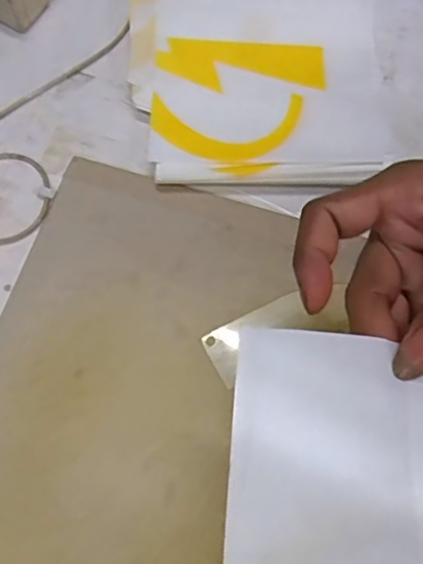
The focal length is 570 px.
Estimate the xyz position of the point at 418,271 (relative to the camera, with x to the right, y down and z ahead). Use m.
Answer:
(0.089, -0.005, 0.245)

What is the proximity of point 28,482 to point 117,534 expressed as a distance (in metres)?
0.065

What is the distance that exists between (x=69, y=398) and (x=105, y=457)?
4.6 centimetres

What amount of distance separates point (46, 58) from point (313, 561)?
0.430 m

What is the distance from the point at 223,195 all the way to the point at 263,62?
117 mm

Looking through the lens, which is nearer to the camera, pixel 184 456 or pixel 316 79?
pixel 184 456

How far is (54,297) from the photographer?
0.403m

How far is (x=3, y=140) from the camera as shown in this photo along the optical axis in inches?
17.45

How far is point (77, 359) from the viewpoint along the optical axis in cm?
39.0

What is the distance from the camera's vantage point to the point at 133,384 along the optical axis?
38.5 cm

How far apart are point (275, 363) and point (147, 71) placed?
30.9 centimetres

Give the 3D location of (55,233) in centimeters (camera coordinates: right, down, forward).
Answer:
(-11.5, -3.6, 41.6)

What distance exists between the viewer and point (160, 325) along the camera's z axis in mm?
398

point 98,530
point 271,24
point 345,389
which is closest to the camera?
point 345,389

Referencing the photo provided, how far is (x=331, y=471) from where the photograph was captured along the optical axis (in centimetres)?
20.1

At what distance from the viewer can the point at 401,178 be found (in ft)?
0.755

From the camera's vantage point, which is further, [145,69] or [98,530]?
[145,69]

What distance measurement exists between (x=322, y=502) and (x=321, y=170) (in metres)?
0.268

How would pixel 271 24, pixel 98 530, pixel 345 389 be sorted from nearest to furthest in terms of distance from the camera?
pixel 345 389 → pixel 98 530 → pixel 271 24

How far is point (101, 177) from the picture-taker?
431 mm

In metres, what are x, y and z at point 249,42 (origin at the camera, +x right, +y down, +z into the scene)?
(0.031, -0.194, 0.452)

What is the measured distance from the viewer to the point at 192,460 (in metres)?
0.369

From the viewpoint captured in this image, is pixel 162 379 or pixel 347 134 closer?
pixel 162 379
